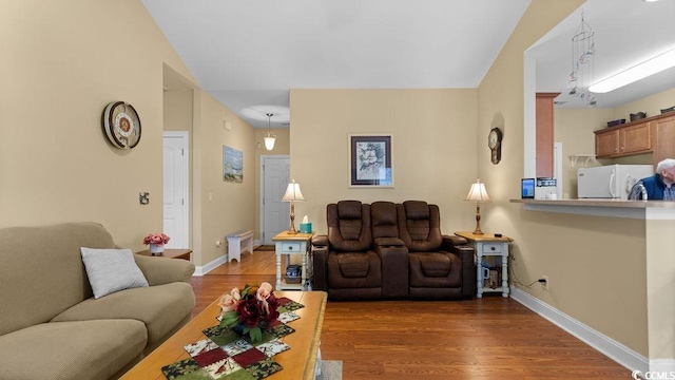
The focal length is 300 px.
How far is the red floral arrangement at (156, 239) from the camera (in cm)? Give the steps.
Opposite edges: (143, 239), (170, 238)
Real span ≈ 25.7 cm
Span in pixels = √((170 − 143)² + (239 − 238)²) = 27 px
Distance from the camera = focal length × real span ÷ span in pixels = 300 × 25.7 ÷ 27 = 285.6 cm
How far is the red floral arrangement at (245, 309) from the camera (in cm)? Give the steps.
Opposite edges: (249, 284), (249, 341)
Real span ≈ 27.2 cm
Span in pixels = 341 − 284 = 57 px
Distance from the camera = focal length × real span ÷ span in pixels = 300 × 27.2 ÷ 57 = 143.2 cm
